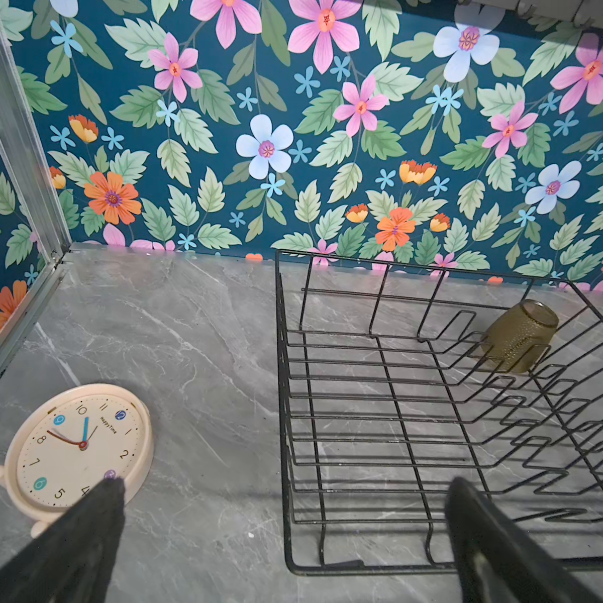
the round cream clock located at (82, 440) lateral position vs fingertips = left 19.7 centimetres
fingertip approach offset of the round cream clock located at (82, 440) = 18.2 centimetres
